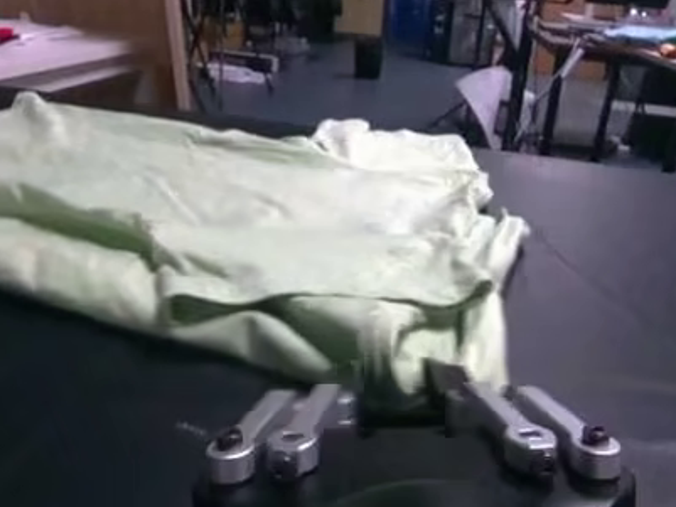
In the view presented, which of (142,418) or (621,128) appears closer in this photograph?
(142,418)

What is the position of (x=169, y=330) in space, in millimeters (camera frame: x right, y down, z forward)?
(-85, 39, 287)

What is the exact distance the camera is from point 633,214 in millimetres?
446

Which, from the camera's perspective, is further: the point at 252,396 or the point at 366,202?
the point at 366,202

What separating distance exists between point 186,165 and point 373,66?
489.9cm

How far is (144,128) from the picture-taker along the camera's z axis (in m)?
0.549

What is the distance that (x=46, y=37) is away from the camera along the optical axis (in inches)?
43.10

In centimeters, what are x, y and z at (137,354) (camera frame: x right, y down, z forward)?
(-9.7, 4.9, 27.7)

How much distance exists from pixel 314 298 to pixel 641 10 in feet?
13.010

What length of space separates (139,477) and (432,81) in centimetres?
516.7

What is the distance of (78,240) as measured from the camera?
1.142 ft

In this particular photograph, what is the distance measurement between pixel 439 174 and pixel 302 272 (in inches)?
9.07

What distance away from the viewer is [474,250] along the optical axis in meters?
0.347

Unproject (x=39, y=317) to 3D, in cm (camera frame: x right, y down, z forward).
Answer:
(-15.9, 3.4, 30.4)

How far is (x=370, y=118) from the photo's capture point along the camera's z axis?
3780 mm

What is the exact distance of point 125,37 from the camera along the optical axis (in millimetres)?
1204

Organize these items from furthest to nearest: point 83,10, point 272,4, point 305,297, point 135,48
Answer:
point 272,4 → point 83,10 → point 135,48 → point 305,297

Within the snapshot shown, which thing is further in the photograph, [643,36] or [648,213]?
[643,36]

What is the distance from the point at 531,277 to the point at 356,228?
0.392 feet

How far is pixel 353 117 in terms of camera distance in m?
3.801

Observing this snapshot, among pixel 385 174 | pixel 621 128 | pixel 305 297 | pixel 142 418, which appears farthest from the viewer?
pixel 621 128

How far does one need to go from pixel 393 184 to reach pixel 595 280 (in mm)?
172

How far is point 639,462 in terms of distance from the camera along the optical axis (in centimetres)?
22.3
